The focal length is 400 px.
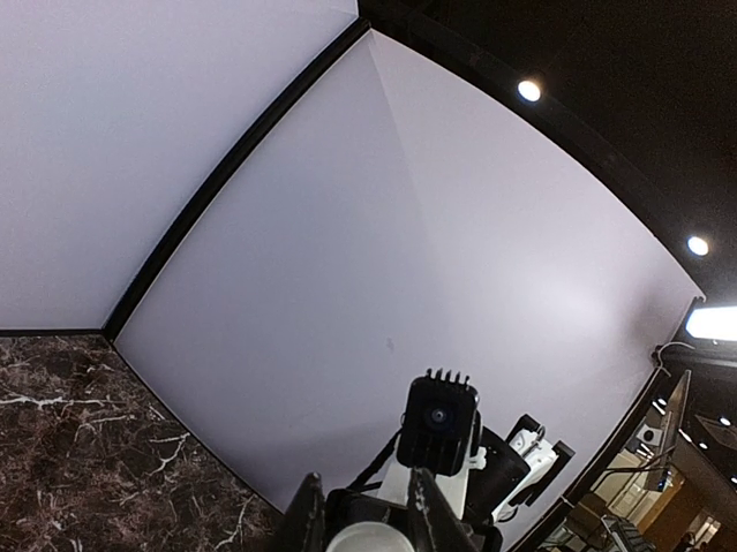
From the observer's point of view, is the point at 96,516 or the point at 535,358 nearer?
the point at 96,516

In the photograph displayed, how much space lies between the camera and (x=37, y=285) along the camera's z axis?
1.699 ft

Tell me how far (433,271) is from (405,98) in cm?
38.2

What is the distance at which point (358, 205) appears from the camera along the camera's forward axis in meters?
0.783

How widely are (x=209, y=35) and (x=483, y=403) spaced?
0.819m

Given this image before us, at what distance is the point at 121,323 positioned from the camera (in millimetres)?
789

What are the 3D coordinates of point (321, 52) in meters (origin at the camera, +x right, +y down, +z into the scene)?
(-0.108, -0.520, 0.818)

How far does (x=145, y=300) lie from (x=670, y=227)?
3040 millimetres

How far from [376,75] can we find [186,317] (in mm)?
680

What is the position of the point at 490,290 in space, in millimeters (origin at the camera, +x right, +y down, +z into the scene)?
(236, 29, 741)

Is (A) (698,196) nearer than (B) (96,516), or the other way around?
(B) (96,516)

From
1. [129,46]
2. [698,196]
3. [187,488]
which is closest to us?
[129,46]

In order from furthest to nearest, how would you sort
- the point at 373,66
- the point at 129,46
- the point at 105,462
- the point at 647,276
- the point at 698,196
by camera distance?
1. the point at 698,196
2. the point at 373,66
3. the point at 647,276
4. the point at 105,462
5. the point at 129,46

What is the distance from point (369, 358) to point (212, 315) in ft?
1.114

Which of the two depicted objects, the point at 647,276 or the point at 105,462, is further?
the point at 647,276

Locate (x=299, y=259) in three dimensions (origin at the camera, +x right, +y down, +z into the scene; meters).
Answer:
(-0.138, -0.032, 0.781)

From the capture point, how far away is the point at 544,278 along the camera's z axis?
0.733 meters

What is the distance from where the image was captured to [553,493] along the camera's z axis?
67.9cm

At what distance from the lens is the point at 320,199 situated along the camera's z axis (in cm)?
79.1

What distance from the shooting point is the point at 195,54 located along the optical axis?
0.531m

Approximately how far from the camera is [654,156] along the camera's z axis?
205.5cm

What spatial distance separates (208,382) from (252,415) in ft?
0.389

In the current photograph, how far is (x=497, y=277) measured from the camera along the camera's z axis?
74.2 centimetres
